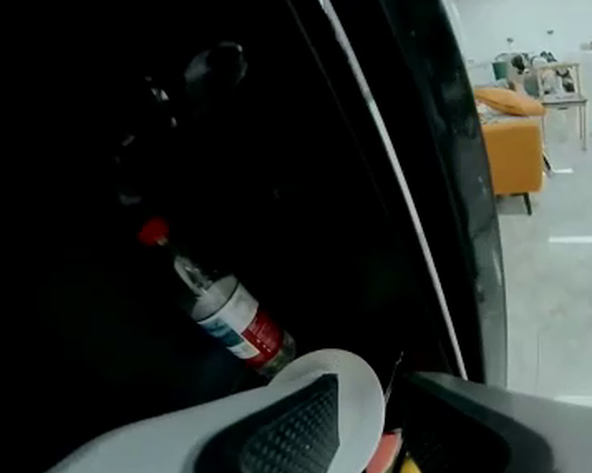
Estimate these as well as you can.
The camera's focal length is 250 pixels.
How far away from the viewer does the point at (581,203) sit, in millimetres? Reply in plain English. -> Its depth is about 845 millimetres.
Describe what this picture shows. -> A gripper's view into a dark container holding a clear bottle with a red cap and a label, next to a pale round object, with a bright room and orange furniture visible at the right.
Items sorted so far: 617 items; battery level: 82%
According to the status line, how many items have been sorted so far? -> So far, 617 items have been sorted.
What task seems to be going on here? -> A gripper seems to be placing items into, or picking them out of, a dark container.
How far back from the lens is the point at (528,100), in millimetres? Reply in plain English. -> Close to 1199 millimetres.
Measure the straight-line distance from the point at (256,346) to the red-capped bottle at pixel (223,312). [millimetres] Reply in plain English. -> I'd say 56 millimetres.
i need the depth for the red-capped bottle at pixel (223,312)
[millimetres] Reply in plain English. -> About 251 millimetres from the camera.
